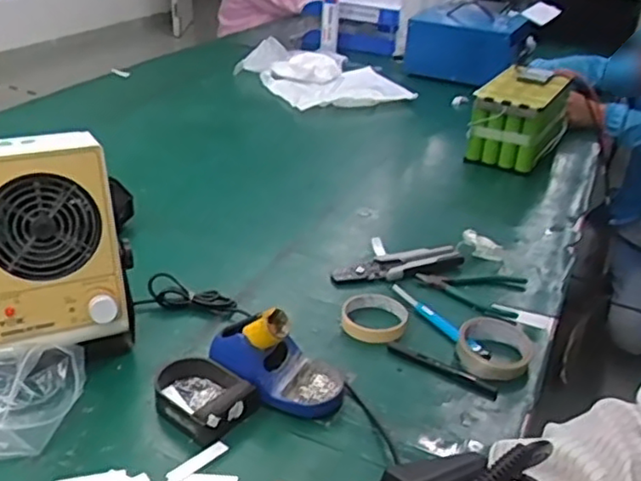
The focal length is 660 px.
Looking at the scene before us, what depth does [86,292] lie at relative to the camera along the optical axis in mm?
701

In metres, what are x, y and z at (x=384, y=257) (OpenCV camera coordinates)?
(0.093, 0.025, 0.959)

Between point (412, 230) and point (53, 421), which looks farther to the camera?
point (412, 230)

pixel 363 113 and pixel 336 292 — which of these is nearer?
pixel 336 292

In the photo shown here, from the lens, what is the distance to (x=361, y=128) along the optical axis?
1493 millimetres

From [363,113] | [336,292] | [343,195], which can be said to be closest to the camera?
[336,292]

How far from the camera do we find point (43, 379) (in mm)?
704

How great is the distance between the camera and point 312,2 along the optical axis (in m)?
2.019

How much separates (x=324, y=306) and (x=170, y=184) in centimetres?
40.3

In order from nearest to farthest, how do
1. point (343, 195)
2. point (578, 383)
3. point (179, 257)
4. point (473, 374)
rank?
point (473, 374)
point (179, 257)
point (343, 195)
point (578, 383)

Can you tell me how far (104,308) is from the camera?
2.328 ft

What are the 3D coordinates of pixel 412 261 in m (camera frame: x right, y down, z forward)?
(0.132, 0.030, 0.949)

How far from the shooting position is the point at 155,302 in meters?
0.839

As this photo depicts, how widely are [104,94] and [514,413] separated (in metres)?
1.134

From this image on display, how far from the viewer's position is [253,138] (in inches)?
52.37

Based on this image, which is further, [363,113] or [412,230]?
[363,113]

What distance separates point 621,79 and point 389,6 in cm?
68.2

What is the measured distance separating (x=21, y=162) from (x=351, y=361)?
1.351 ft

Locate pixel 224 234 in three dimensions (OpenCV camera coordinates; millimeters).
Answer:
(-152, -10, 1049)

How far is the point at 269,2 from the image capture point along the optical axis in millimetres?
2364

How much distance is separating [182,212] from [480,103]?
2.029 feet

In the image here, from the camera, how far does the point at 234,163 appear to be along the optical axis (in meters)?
1.226

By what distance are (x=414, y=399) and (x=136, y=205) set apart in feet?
1.852
